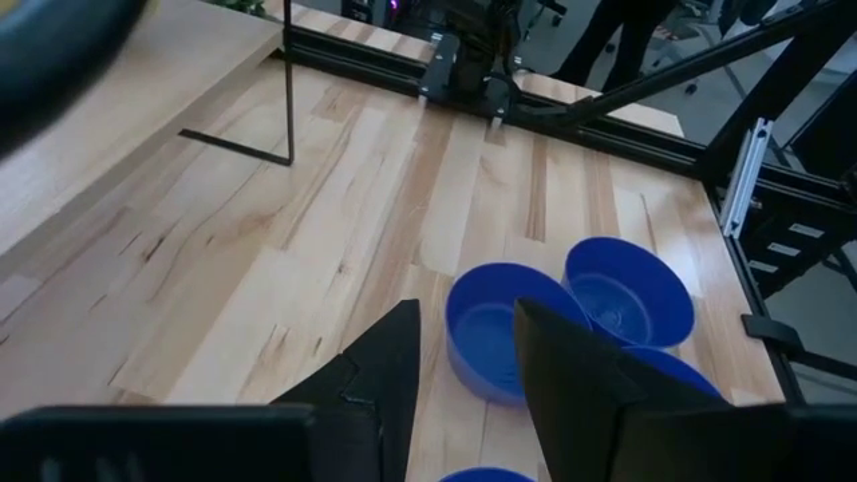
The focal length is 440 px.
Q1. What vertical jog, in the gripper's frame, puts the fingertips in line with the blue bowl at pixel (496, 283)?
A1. down 0.112 meters

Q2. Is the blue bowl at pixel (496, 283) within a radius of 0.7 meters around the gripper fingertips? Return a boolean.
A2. true

